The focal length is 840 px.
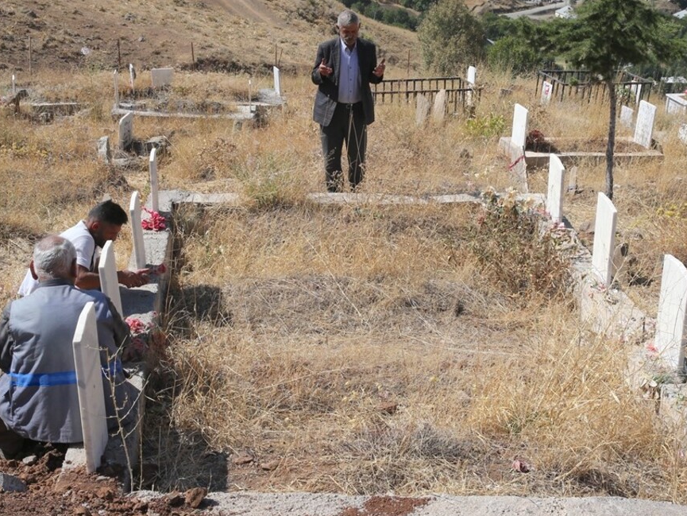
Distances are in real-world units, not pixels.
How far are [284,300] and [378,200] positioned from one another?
186 cm

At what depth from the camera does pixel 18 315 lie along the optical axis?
3.88m

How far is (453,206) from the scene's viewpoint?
25.2ft

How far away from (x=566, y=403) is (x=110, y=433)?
2.29 meters

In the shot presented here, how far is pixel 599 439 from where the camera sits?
4.05 m

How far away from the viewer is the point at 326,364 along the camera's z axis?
510 centimetres

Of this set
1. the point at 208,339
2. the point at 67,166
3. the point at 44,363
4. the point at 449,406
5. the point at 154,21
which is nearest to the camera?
the point at 44,363

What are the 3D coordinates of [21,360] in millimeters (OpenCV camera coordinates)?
(-1478, 472, 3885)

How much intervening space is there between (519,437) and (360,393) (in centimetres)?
102

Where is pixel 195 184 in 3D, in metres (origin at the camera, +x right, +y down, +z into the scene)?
(-1.62, -0.81, 9.25)

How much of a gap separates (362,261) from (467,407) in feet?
7.31

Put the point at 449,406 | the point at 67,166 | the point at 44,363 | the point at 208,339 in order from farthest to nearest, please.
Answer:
the point at 67,166 > the point at 208,339 > the point at 449,406 > the point at 44,363

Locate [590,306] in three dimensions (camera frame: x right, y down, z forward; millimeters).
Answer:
(1770, 347, 5920)

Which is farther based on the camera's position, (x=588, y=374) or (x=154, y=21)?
(x=154, y=21)

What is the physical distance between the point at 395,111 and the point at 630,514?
31.4 ft

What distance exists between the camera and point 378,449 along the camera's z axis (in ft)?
13.6

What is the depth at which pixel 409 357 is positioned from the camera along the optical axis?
17.2ft

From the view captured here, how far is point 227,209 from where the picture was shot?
7.58 meters

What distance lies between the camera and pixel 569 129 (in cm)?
1190

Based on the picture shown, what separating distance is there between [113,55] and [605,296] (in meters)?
24.4

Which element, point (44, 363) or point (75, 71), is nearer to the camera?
point (44, 363)

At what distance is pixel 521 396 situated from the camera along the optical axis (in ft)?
14.3

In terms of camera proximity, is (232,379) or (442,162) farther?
(442,162)
